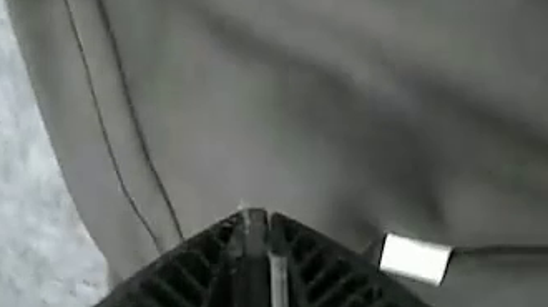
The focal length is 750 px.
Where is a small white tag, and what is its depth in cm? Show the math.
Location: (414, 258)
Endpoints: (380, 252), (447, 266)
Size in the image = √((447 − 380)² + (266 − 252)²) = 68 px
True size ≈ 1.4 cm
Depth = focal length × true size / size in the image = 750 × 1.4 / 68 = 15.4 cm
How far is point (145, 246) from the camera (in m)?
0.17
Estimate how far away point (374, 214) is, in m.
0.16
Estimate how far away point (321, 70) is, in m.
0.16
